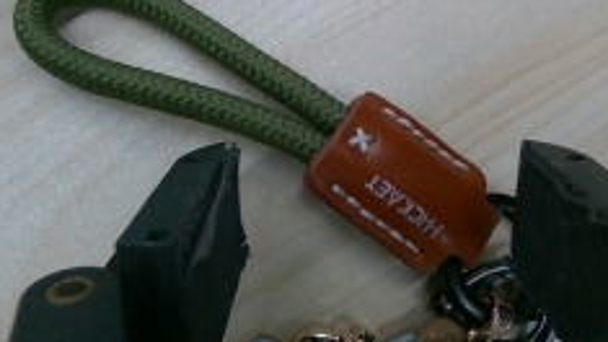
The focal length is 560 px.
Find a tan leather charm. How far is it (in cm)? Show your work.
Pixel: (389, 174)
Edge pixels: (334, 133), (482, 246)
Apparent size = √((482 - 334)² + (246 - 133)²) = 186 px
Actual size ≈ 3.8 cm
Distance = focal length · actual size / apparent size = 560 · 3.8 / 186 = 11.4 cm
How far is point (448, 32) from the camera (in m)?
0.128
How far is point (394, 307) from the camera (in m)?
0.118
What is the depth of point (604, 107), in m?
0.131
